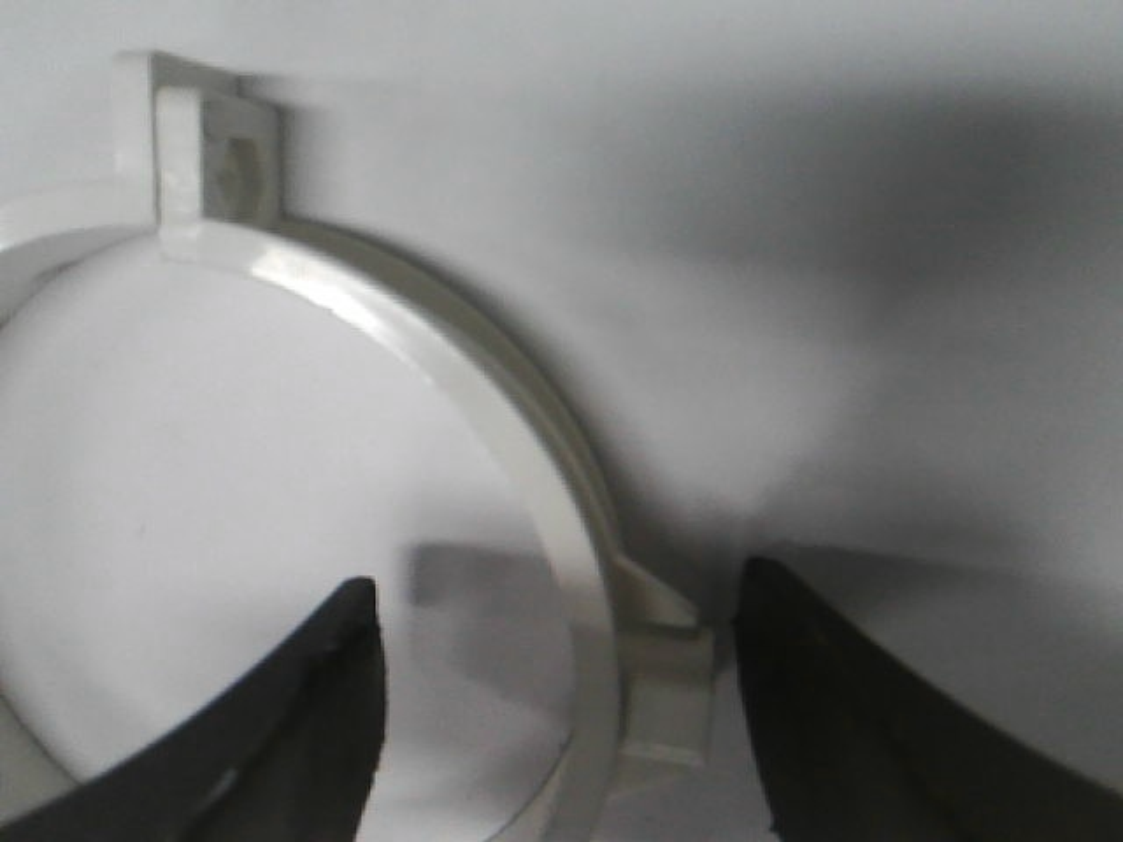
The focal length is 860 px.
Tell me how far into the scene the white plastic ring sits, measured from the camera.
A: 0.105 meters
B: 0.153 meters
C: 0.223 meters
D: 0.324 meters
A
